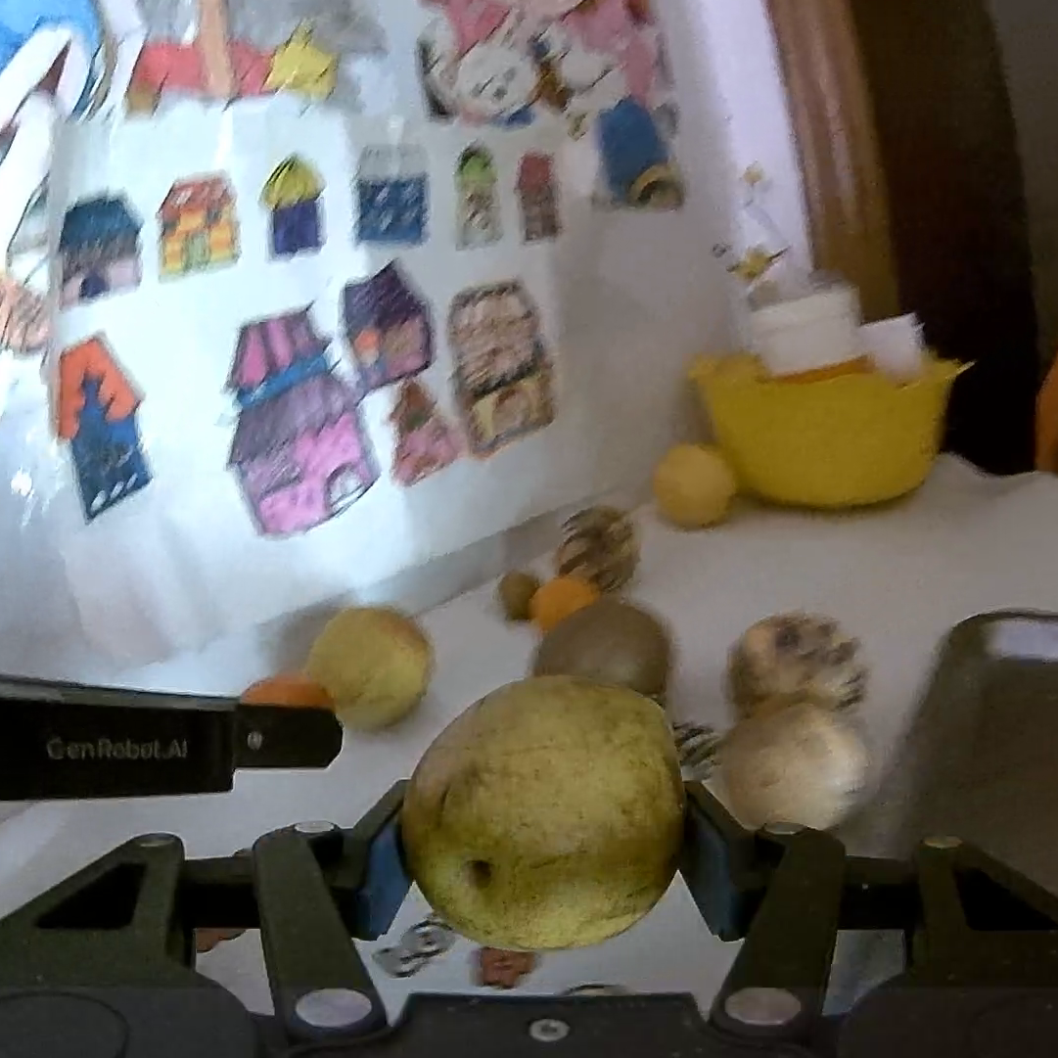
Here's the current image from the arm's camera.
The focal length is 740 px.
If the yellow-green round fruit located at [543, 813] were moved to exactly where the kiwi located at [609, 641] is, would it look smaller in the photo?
yes
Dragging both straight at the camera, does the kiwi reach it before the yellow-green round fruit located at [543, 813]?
no
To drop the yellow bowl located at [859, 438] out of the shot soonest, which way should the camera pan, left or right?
left
